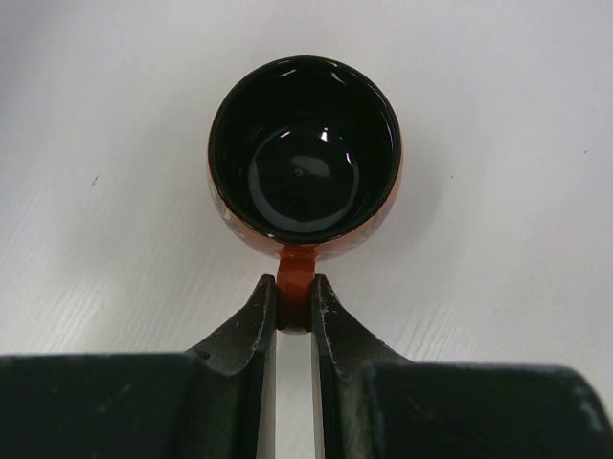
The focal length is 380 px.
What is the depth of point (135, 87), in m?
0.20
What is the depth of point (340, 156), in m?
0.17
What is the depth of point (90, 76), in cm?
20.6
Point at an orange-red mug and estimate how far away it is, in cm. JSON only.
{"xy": [305, 145], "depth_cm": 17.1}
